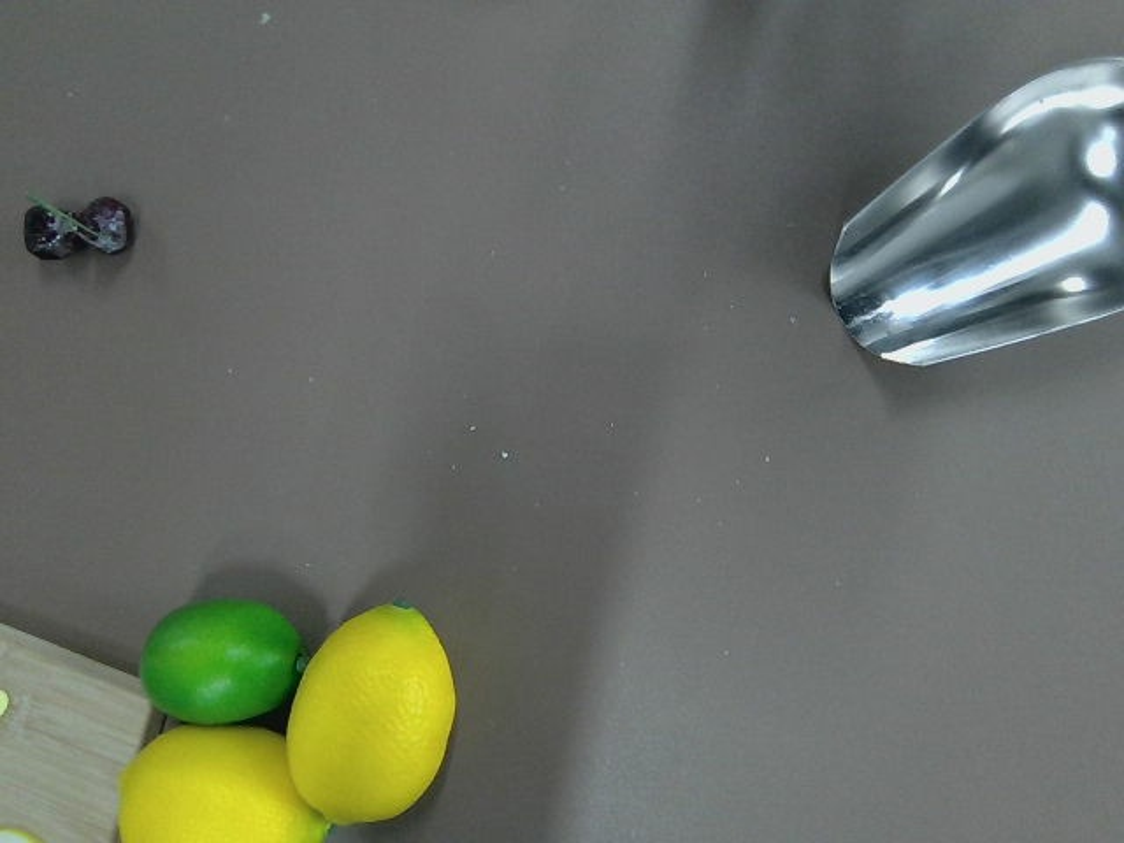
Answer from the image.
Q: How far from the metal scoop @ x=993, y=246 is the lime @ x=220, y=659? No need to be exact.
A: The distance of the lime @ x=220, y=659 from the metal scoop @ x=993, y=246 is about 0.36 m.
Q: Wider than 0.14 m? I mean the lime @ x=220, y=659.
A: No.
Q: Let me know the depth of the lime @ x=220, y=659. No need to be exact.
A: In camera coordinates, the lime @ x=220, y=659 has a depth of 0.34 m.
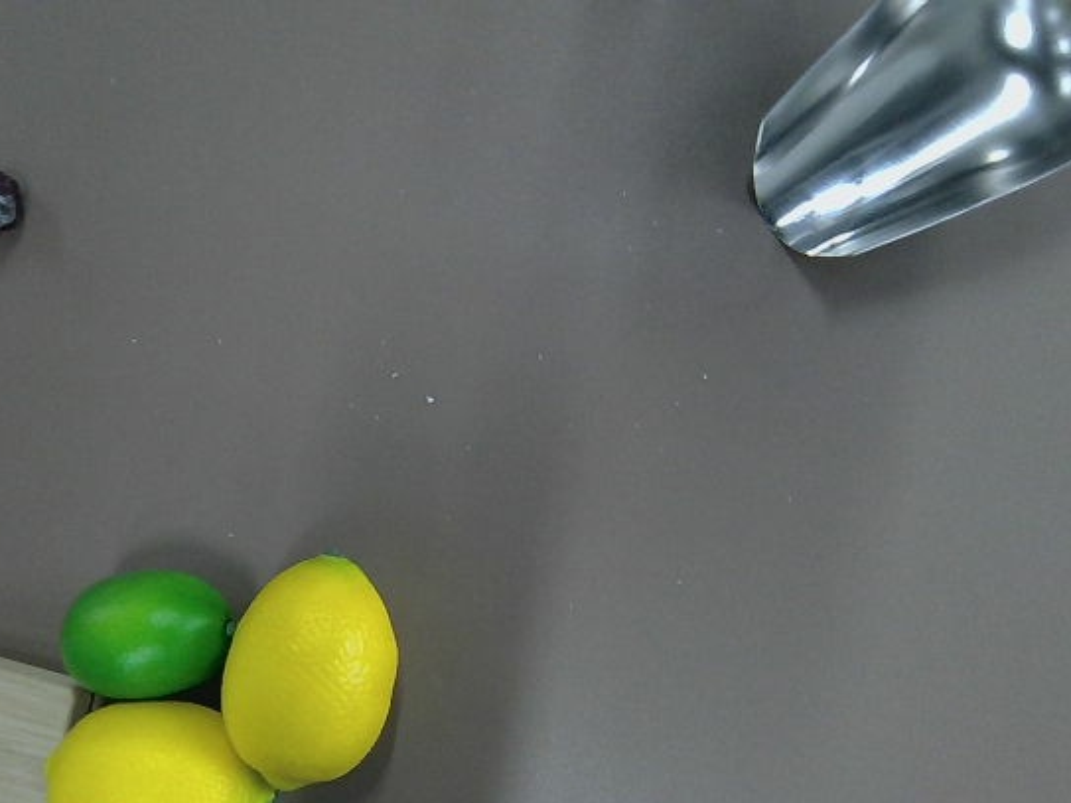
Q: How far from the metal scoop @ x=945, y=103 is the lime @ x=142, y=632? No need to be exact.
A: The distance of the lime @ x=142, y=632 from the metal scoop @ x=945, y=103 is about 0.38 m.
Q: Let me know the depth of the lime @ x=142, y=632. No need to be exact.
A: In camera coordinates, the lime @ x=142, y=632 has a depth of 0.36 m.
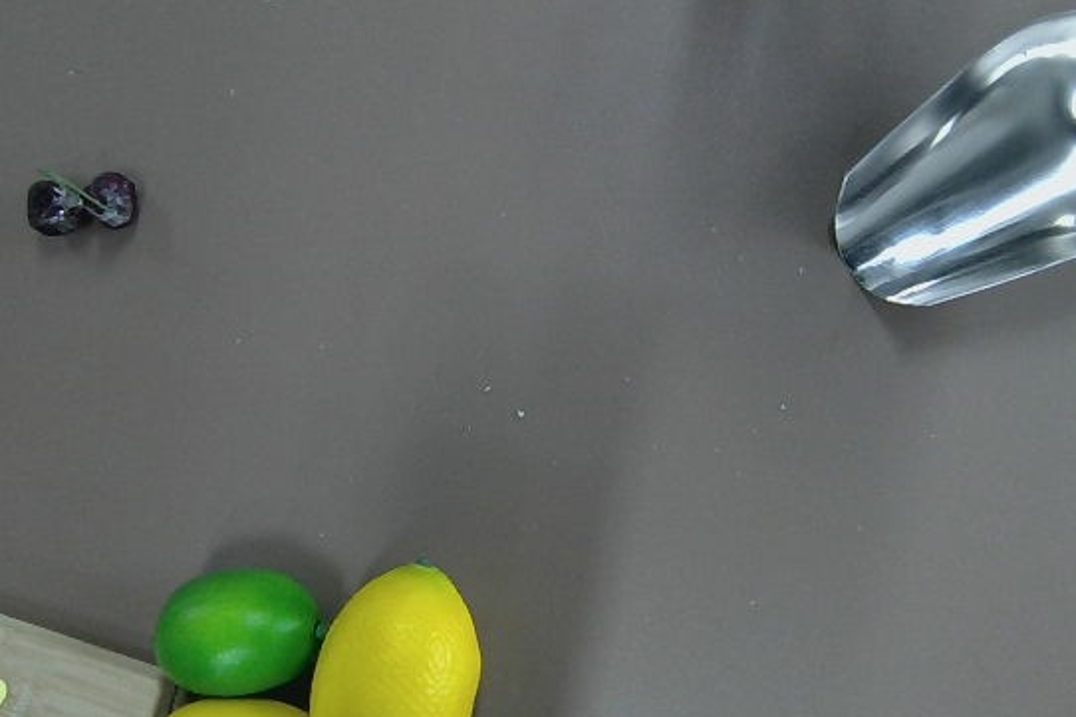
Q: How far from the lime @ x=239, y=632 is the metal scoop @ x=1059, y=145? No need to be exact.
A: The distance of the metal scoop @ x=1059, y=145 from the lime @ x=239, y=632 is about 0.40 m.
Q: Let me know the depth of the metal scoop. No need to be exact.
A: In camera coordinates, the metal scoop has a depth of 0.39 m.
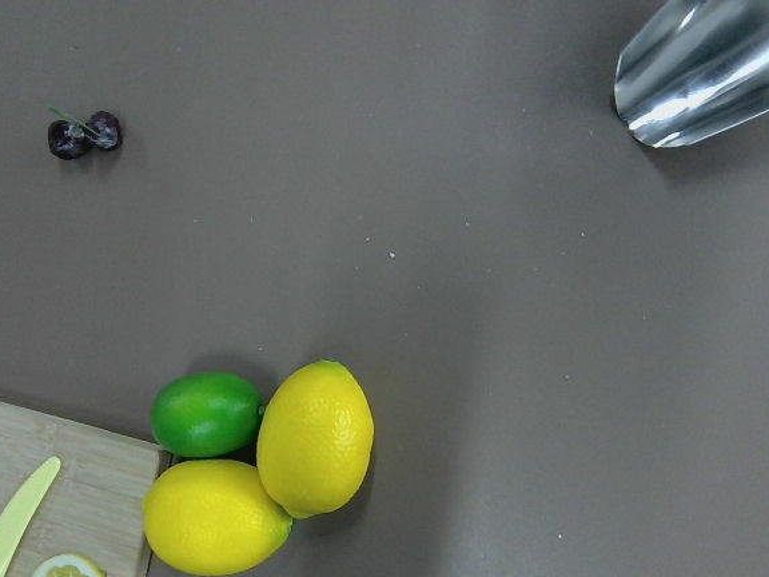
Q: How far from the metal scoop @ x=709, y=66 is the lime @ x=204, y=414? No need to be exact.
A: The distance of the lime @ x=204, y=414 from the metal scoop @ x=709, y=66 is about 0.36 m.
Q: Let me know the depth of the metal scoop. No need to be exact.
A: In camera coordinates, the metal scoop has a depth of 0.35 m.
